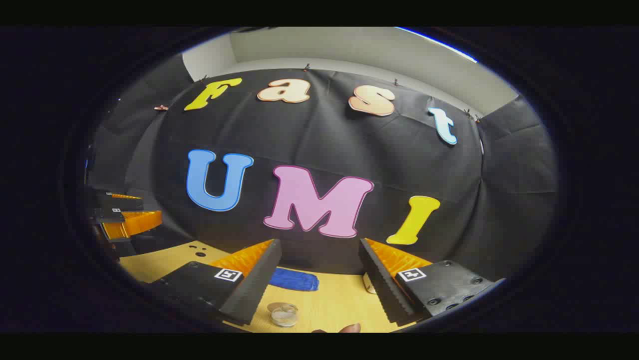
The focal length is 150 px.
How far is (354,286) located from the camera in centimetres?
63.4

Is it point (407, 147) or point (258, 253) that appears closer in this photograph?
point (258, 253)

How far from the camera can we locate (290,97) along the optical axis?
0.527 metres

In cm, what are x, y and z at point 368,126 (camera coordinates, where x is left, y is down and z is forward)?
(-19.8, -30.5, 54.0)

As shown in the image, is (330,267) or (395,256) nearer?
(395,256)

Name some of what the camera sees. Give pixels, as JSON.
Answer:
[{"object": "folded blue cloth", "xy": [294, 279]}, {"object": "small clear glass vessel", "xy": [283, 314]}]

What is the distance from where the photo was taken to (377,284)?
0.263ft

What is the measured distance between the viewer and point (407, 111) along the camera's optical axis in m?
0.505

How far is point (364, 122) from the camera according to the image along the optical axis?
1.768ft

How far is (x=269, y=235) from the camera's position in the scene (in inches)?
24.62

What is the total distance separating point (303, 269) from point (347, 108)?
2.932 feet

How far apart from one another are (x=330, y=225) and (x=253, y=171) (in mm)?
399

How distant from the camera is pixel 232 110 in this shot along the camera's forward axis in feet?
1.706

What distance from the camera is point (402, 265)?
0.270 feet

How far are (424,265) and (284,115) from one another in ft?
2.137

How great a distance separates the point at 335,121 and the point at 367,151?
0.184 meters

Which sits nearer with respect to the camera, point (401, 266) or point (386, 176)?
point (401, 266)

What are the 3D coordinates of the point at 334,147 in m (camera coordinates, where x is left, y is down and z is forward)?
(-0.056, -0.189, 0.549)
